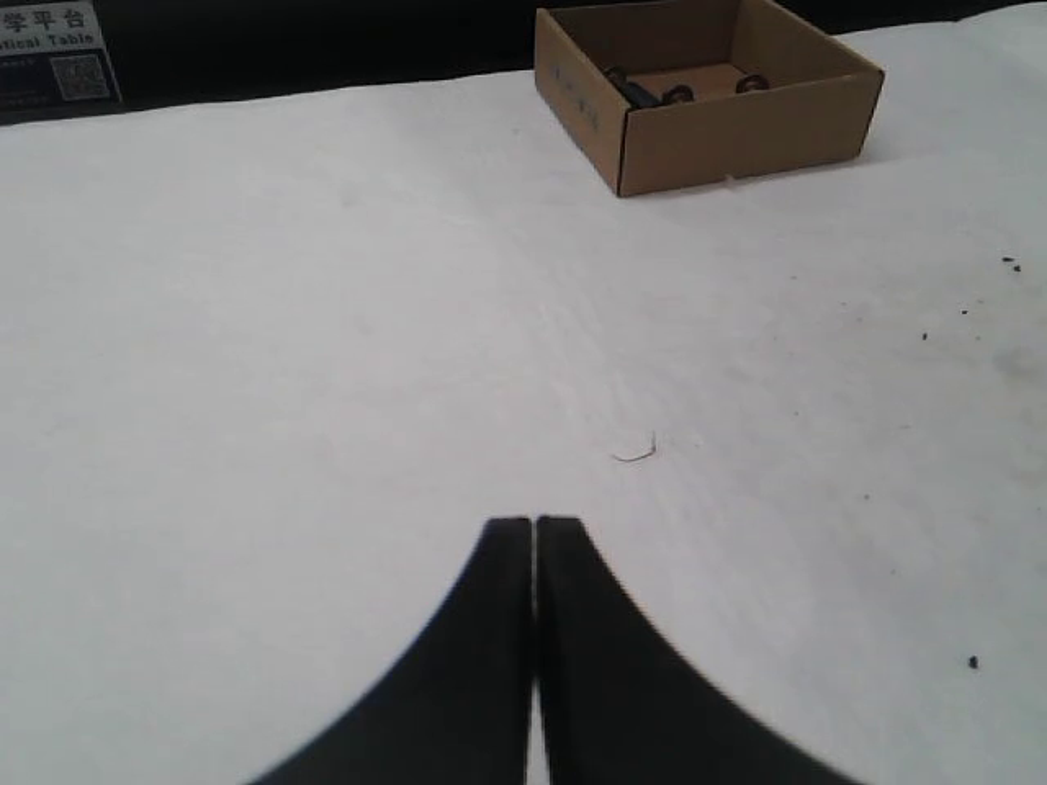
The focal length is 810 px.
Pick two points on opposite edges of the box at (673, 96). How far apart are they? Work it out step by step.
Physical size ≈ 18.8 cm
Endpoints: (548, 104), (881, 83)
Size in pixels = sqrt((881 - 548)^2 + (104 - 83)^2) = 334 px
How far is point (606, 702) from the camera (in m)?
0.07
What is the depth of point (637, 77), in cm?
54.5
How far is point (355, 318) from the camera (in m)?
0.35
